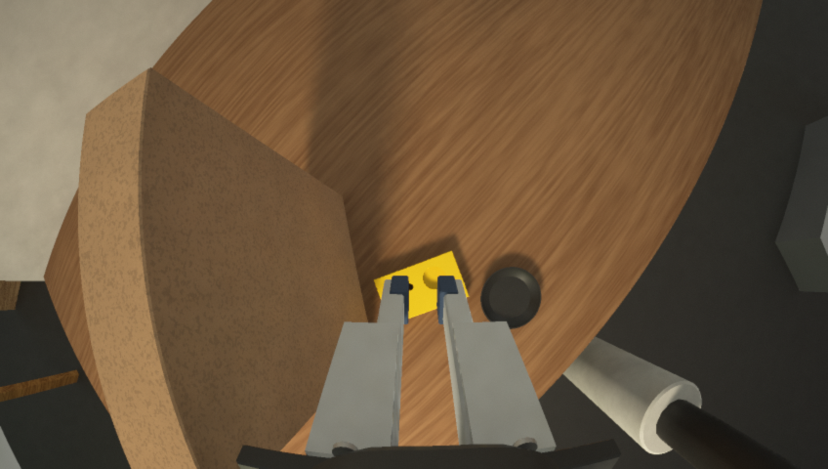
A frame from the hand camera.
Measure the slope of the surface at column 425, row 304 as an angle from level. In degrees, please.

~0 deg.

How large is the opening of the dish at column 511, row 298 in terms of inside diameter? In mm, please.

~54 millimetres.

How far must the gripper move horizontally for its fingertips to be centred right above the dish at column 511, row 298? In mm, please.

~73 millimetres.

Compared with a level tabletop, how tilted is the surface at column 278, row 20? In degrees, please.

~0 deg.

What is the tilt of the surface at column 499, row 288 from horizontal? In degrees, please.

~1 deg.

